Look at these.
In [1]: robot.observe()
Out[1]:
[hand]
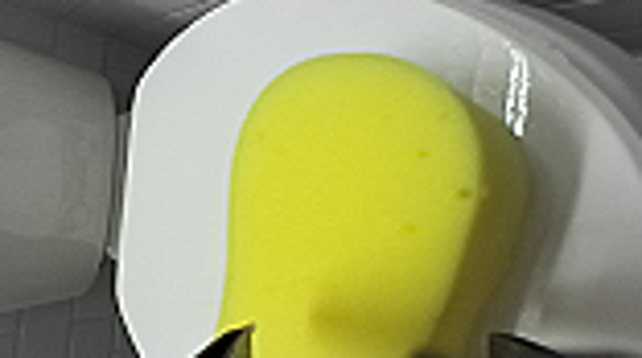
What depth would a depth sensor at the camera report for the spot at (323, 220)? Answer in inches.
5.3
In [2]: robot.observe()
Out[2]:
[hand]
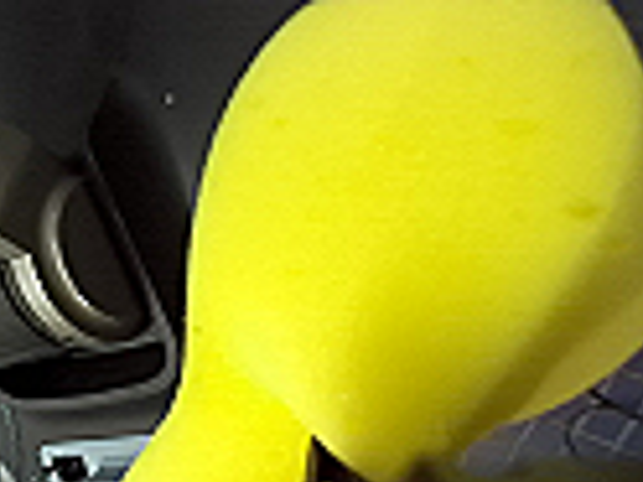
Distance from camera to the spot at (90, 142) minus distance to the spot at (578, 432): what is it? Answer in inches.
-14.5
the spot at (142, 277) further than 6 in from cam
yes
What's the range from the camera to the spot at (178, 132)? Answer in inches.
12.0
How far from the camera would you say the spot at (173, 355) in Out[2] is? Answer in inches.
12.4
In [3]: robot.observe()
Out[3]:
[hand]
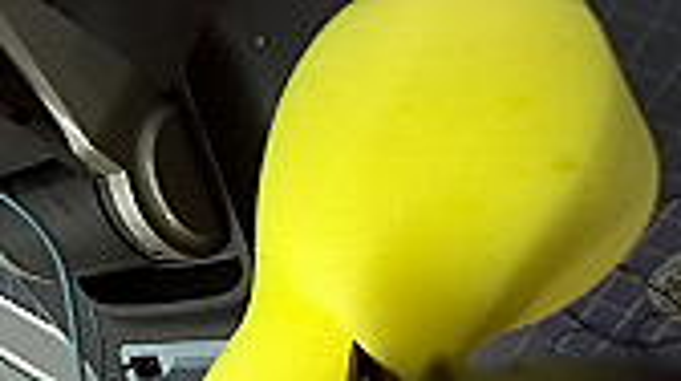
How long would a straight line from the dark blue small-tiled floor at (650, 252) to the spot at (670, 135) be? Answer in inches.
6.9
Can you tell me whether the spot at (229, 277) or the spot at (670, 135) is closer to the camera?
spot at (229, 277)
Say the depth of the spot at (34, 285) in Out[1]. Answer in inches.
18.7
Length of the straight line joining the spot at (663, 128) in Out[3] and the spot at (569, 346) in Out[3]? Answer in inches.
14.8
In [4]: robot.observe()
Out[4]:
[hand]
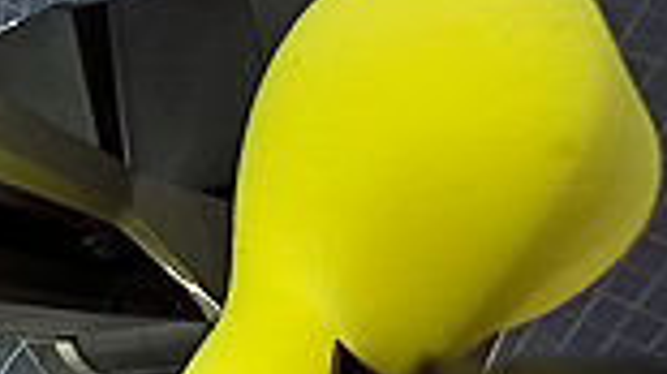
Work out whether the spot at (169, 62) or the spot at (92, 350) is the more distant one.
spot at (169, 62)
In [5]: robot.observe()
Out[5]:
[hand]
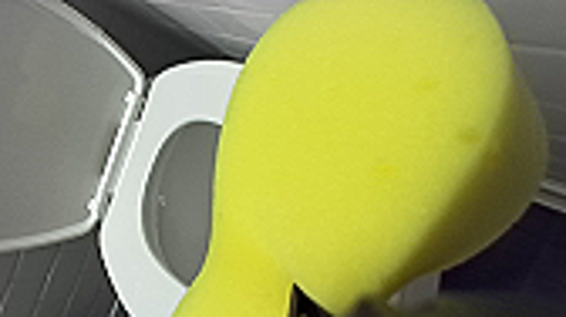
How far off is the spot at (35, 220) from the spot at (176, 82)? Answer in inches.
12.1
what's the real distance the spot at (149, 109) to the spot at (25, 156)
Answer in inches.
7.4
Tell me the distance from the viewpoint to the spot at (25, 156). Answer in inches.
16.9
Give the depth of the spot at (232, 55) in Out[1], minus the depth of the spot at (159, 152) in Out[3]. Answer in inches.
2.3
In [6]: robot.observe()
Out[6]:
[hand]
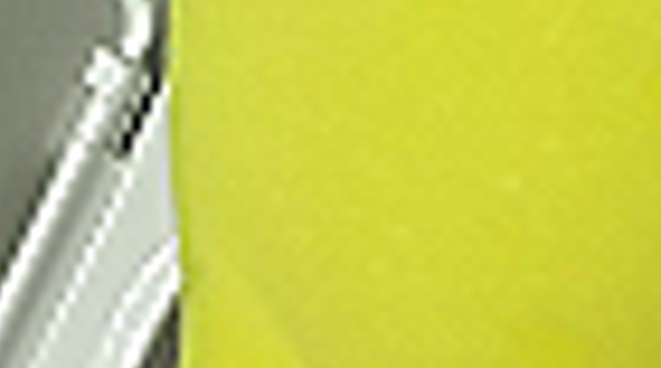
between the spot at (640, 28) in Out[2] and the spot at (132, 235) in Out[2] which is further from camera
spot at (640, 28) in Out[2]
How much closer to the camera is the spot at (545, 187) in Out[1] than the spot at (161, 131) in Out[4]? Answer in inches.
9.7
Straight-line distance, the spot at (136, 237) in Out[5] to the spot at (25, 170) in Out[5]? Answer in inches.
7.4
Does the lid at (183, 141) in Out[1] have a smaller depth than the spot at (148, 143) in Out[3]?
no
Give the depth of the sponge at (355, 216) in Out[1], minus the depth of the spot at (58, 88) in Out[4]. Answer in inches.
-9.7
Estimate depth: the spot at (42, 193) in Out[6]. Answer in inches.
16.0
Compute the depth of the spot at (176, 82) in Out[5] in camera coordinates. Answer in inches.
18.2
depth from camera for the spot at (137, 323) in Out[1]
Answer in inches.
14.8
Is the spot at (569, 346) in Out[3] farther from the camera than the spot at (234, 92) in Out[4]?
yes
